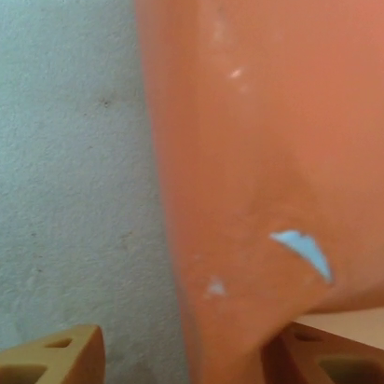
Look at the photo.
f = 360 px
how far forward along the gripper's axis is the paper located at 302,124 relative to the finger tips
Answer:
4.9cm.
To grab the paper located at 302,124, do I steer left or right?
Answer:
Right.
